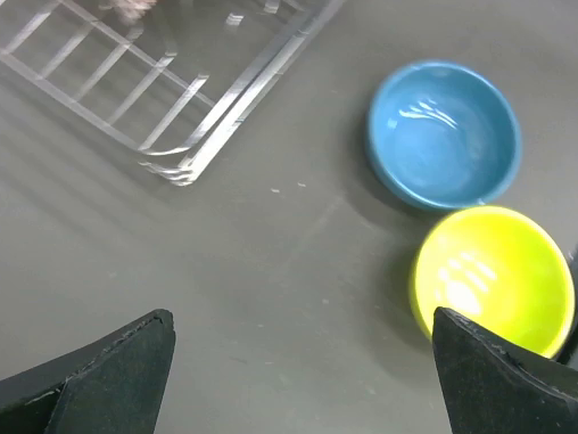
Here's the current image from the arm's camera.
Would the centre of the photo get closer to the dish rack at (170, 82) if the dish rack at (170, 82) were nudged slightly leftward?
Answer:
no
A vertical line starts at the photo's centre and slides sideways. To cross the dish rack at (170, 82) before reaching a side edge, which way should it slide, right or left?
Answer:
left
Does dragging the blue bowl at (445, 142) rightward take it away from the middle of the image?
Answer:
yes
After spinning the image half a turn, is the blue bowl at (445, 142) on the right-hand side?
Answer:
no
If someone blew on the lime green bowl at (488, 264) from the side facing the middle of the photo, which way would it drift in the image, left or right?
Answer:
right
